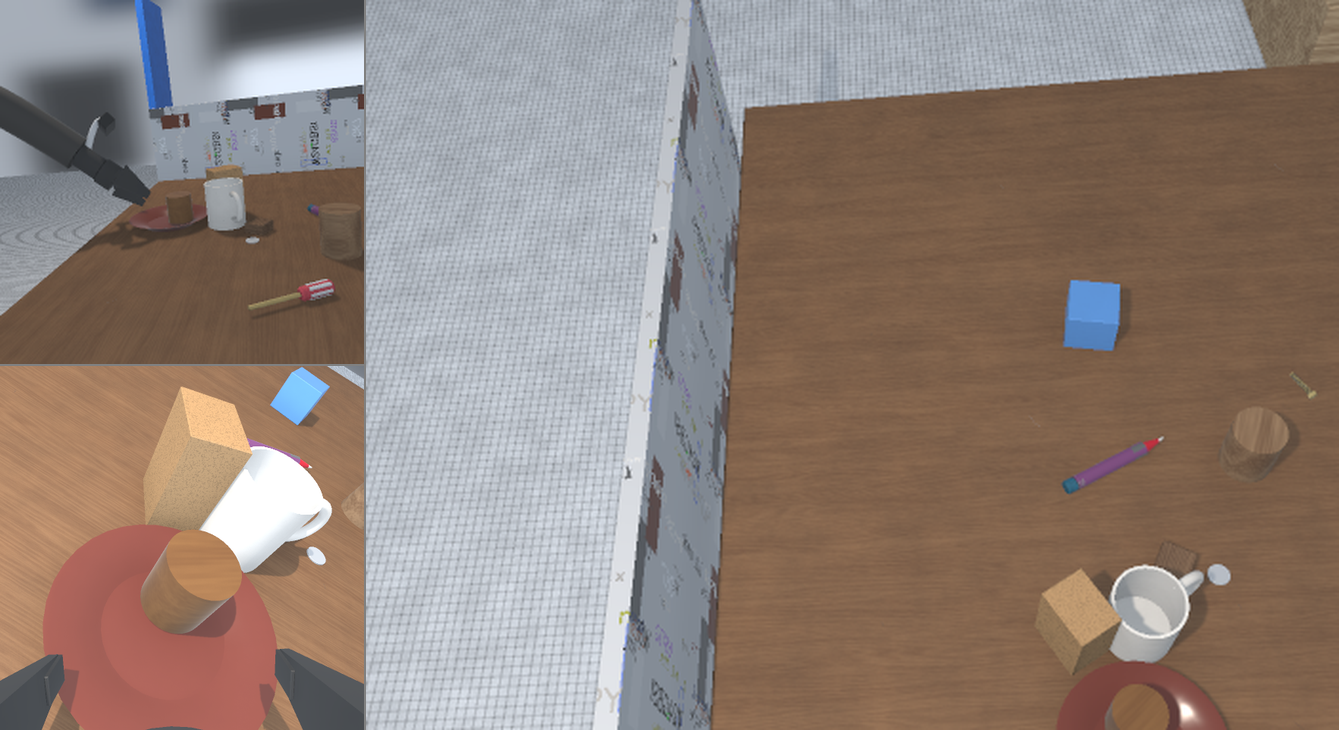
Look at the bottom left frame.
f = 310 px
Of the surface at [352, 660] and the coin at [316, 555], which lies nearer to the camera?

The surface at [352, 660].

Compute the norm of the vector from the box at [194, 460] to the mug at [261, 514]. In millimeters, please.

62 mm.

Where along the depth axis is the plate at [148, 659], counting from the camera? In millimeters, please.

200 mm.

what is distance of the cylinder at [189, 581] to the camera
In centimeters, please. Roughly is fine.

18 cm.

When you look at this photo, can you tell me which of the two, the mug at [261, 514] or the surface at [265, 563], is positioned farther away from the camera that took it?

The surface at [265, 563].

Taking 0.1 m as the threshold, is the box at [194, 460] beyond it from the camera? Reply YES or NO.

YES.

